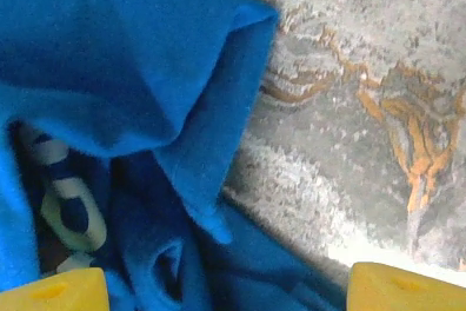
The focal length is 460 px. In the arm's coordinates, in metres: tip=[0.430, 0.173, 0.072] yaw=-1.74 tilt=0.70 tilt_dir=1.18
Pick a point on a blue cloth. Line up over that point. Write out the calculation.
Blue cloth: at (41, 24)
Where the gripper would land: (346, 189)
Offset right in the picture: about -0.088 m
Offset up in the picture: about 0.046 m
Picture right, in the arm's axes = (cos(yaw), sin(yaw)) = (cos(-1.74), sin(-1.74)) = (-0.168, -0.986)
Picture up, in the arm's axes = (-sin(yaw), cos(yaw)) = (0.986, -0.168)
Move = offset right * picture right + offset up * picture up = -0.088 * (-0.168, -0.986) + 0.046 * (0.986, -0.168) = (0.060, 0.079) m
Goal = tip + move = (0.430, 0.173) + (0.060, 0.079) = (0.490, 0.252) m
Length of the move = sqrt(0.060^2 + 0.079^2) = 0.099 m
Lined up before moving (within 0.02 m)? 0.099 >= 0.02, so no
